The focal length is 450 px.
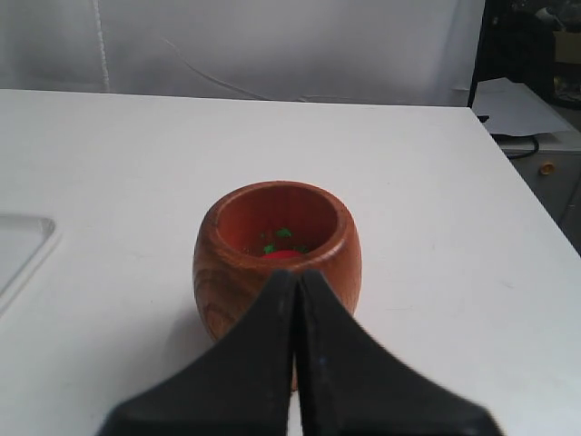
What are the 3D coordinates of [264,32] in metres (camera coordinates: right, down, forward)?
(-0.040, -0.270, 0.728)

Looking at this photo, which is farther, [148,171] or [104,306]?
[148,171]

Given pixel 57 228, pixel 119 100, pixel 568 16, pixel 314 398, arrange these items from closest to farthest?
pixel 314 398
pixel 57 228
pixel 119 100
pixel 568 16

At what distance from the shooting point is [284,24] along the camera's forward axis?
720 mm

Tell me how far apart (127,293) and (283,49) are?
1.701 ft

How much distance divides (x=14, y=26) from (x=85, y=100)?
193 mm

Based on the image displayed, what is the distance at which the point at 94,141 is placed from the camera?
56.0 centimetres

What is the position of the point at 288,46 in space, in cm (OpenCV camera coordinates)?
(-0.2, -25.0, 73.8)

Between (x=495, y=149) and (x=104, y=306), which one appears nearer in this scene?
(x=104, y=306)

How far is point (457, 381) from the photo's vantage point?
0.975 ft

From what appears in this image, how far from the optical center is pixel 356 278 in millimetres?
262

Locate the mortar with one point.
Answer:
[272,259]

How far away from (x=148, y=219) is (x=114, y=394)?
0.18m

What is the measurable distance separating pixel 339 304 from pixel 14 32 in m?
0.82

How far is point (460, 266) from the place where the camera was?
39.0 cm

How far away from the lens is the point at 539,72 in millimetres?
2511

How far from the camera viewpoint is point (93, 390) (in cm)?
28.3

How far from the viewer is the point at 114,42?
2.428 ft
